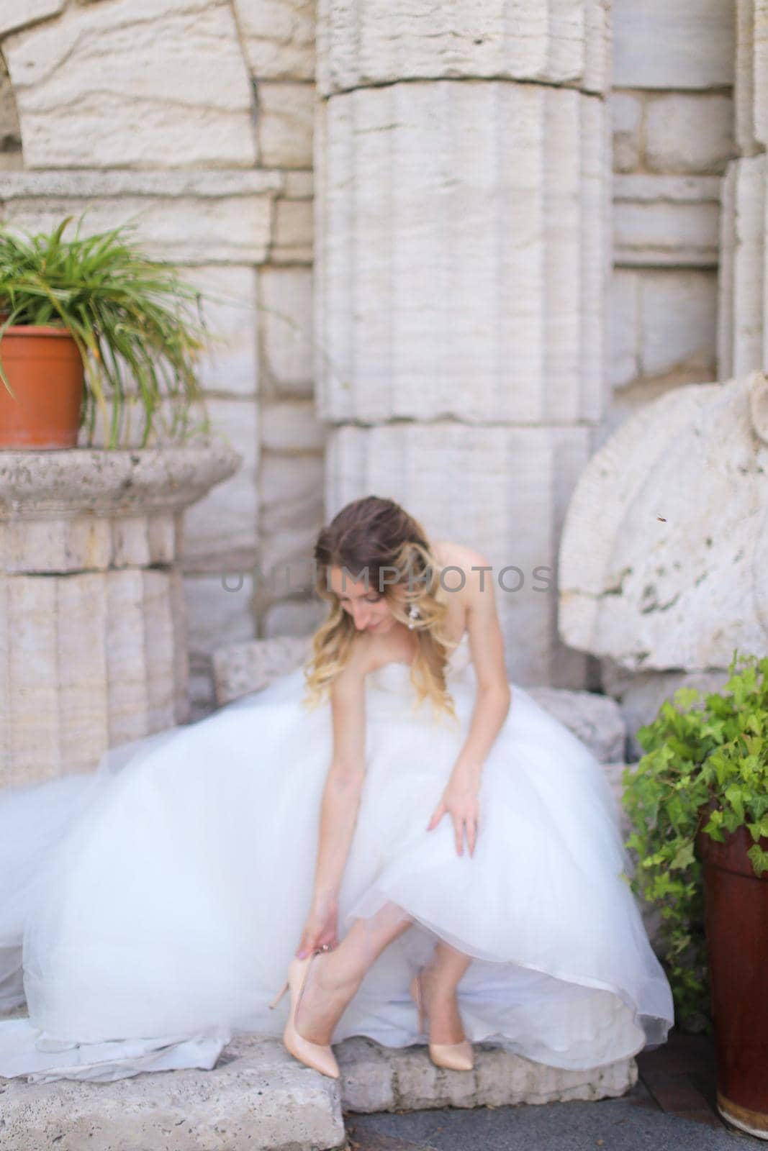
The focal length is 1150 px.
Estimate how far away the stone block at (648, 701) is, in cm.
312.9
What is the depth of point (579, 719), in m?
3.029
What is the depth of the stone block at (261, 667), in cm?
324.0
